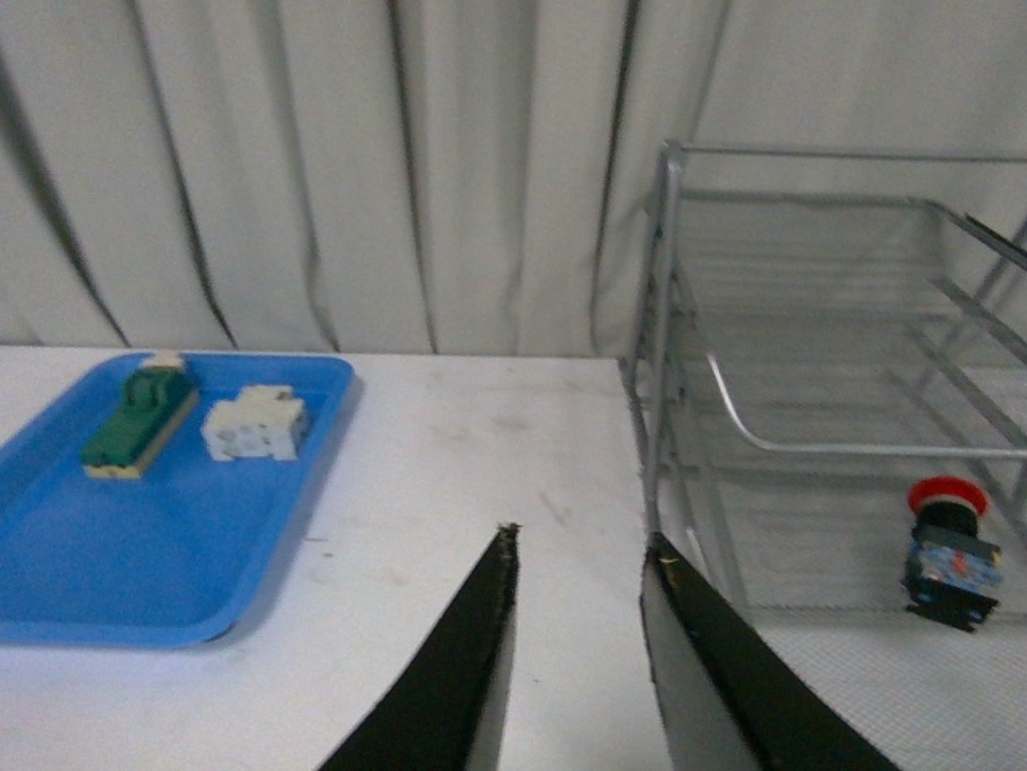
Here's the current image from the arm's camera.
Question: Using a camera frame where z increases straight out from the lens, is the z value of the white component smaller than that of the button at <952, 546>?
Answer: No.

Question: From the camera's view, can you rule out the white component being to the right of the button at <952, 546>?
Answer: Yes.

Question: Answer true or false: the white component is to the right of the button at <952, 546>.
Answer: False.

Question: Should a person facing the camera turn right to look at the green-topped block at <143, 418>?
Answer: Yes.

